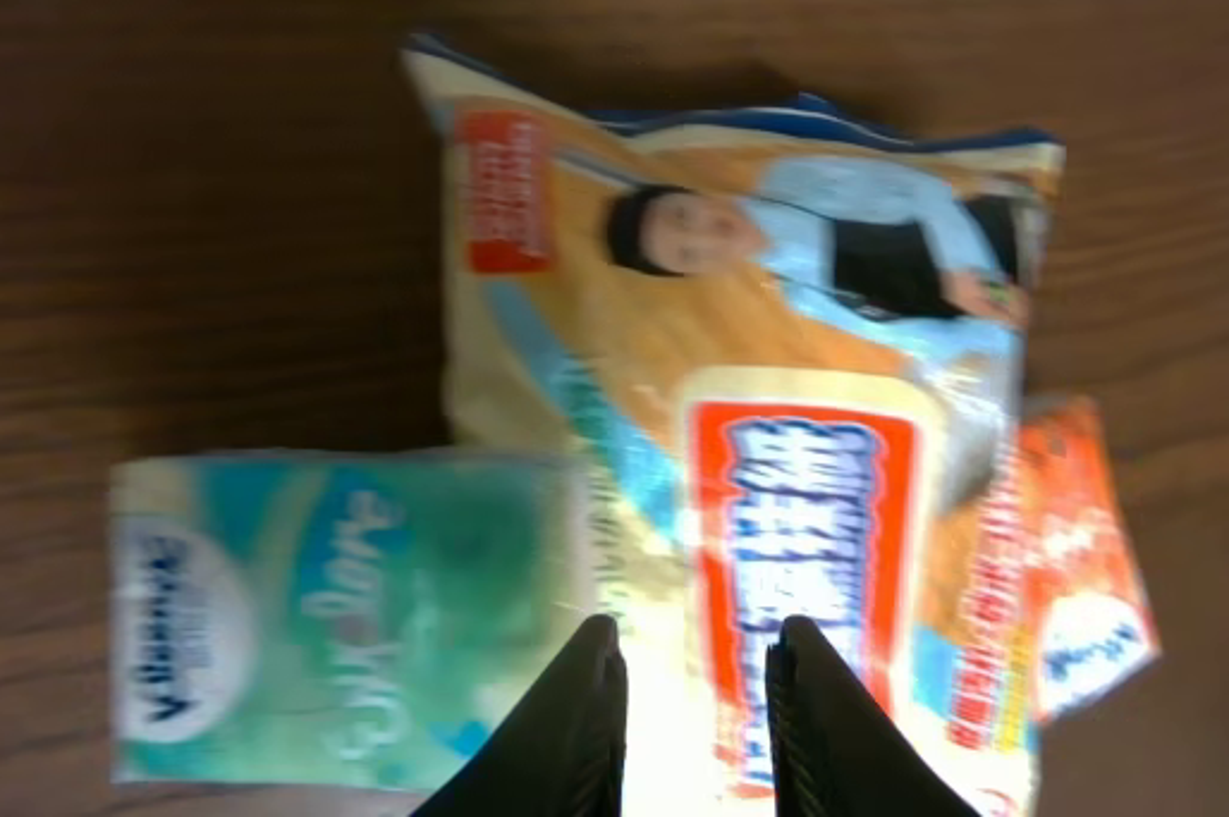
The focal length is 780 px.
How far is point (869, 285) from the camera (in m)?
0.133
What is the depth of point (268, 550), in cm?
12.3
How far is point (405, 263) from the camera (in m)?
0.161
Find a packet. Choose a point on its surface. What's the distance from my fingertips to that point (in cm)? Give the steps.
Where the fingertips would meet: at (681, 662), depth ≈ 9.5 cm
Packet: at (740, 275), depth ≈ 13.3 cm
Forward = object depth - fingertip depth = 13.3 - 9.5 = 3.8 cm
Right of the fingertips ≈ 1.0 cm
Down from the fingertips ≈ -5.3 cm
Distance = √(forward² + right² + down²) = √(3.8² + 1.0² + (-5.3)²) = 6.6 cm
